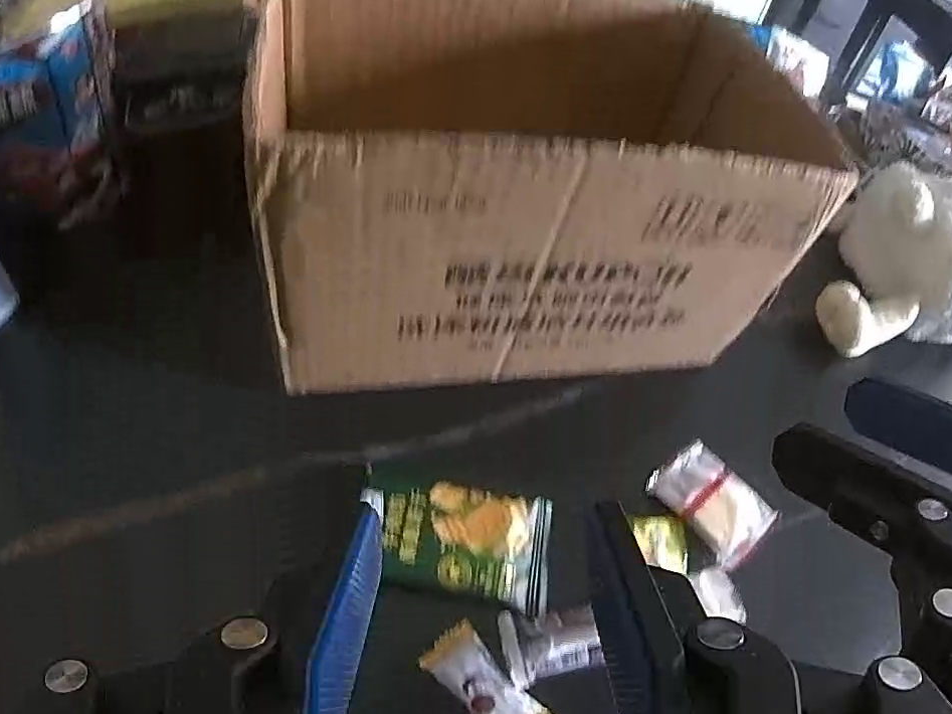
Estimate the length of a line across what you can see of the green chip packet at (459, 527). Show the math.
Actual size ≈ 4.7 cm
Endpoints: (449, 593), (467, 486)
Size in the image = √((467 - 449)² + (593 - 486)²) = 109 px
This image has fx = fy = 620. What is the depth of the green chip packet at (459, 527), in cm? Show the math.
Distance from the camera = focal length · actual size / size in the image = 620 · 4.7 / 109 = 26.7 cm
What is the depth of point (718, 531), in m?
0.274
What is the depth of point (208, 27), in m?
0.314
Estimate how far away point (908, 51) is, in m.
0.457
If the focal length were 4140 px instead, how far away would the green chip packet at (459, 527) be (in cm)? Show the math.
Distance from the camera = focal length · actual size / size in the image = 4140 · 4.7 / 109 = 178.5 cm
